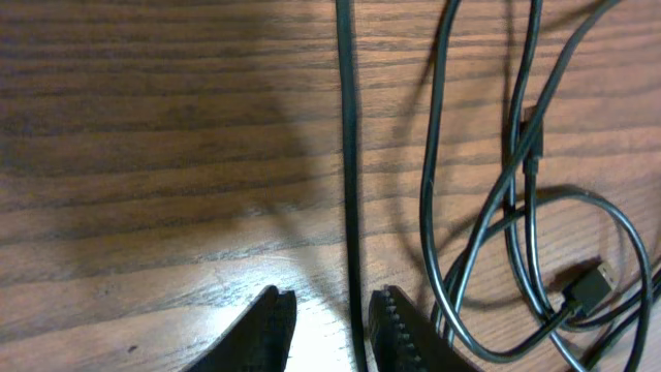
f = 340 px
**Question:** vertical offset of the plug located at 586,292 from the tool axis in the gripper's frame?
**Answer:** 2.3 inches down

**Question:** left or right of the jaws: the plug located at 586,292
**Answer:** right

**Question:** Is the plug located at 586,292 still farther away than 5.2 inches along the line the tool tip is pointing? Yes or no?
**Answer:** no

